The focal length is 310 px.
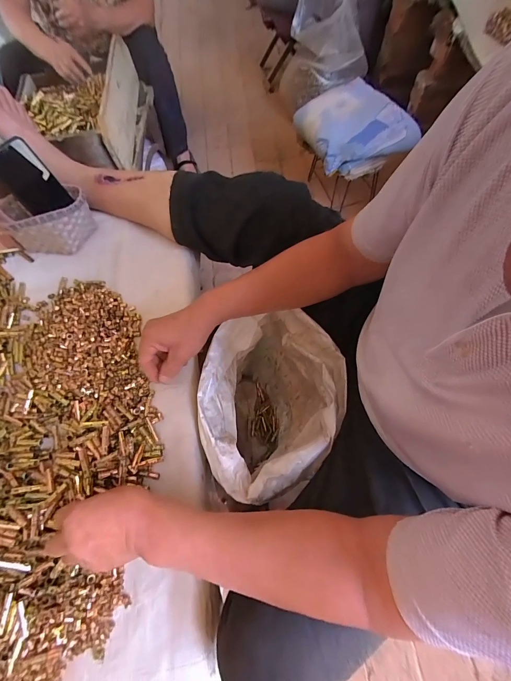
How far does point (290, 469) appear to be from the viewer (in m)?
0.45

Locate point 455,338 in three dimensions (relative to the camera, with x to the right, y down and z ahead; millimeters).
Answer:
(163, -2, 250)

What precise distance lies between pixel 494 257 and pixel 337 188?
128.4 cm

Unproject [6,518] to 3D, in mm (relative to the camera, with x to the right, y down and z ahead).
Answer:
(-333, 237, 409)

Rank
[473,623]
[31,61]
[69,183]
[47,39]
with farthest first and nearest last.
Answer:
1. [31,61]
2. [47,39]
3. [69,183]
4. [473,623]

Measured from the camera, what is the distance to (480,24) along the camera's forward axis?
1.11 meters

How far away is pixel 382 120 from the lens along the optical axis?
1.11 m

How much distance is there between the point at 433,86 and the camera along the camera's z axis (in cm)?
140.4

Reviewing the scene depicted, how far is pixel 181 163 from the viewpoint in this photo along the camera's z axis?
4.570 ft

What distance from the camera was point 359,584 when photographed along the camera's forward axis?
277 millimetres

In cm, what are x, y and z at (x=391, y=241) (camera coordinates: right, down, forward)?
(15.5, -11.3, 35.0)

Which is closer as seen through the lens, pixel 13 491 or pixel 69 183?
pixel 13 491

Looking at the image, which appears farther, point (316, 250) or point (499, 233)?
point (316, 250)

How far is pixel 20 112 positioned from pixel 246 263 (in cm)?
53.9

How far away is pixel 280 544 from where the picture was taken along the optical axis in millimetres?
312

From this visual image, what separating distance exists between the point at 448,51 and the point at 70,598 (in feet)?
6.80

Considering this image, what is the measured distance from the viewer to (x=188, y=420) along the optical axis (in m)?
0.49

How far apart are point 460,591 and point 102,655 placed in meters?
0.42

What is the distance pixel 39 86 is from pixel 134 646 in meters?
1.49

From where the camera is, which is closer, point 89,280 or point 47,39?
point 89,280

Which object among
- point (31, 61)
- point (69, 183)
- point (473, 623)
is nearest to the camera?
point (473, 623)

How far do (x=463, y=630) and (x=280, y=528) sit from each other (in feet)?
0.54

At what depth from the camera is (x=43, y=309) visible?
58.5cm
